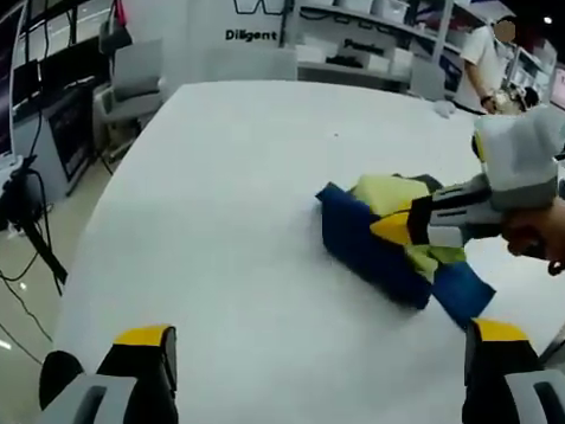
How far is the spot at 216,177 from where the picture was taken?
Answer: Roughly 40.5 centimetres
Need to know if the spot at 302,389 is further from the camera than the spot at 286,214.
Answer: No
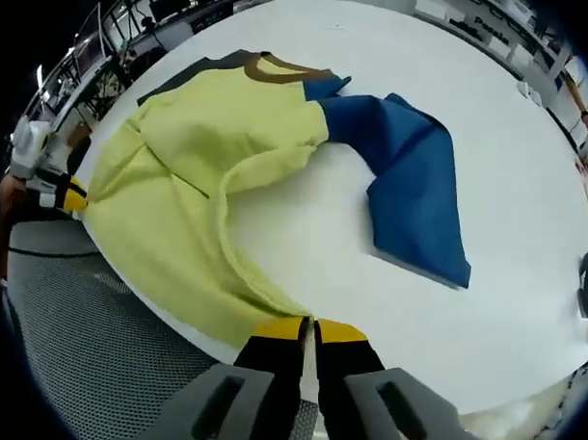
How far is the spot at 463,196 from where the picture was taken?
Answer: Roughly 14.8 centimetres
Need to know if the spot at 309,89 is further from the camera than the spot at 396,284.
Answer: Yes
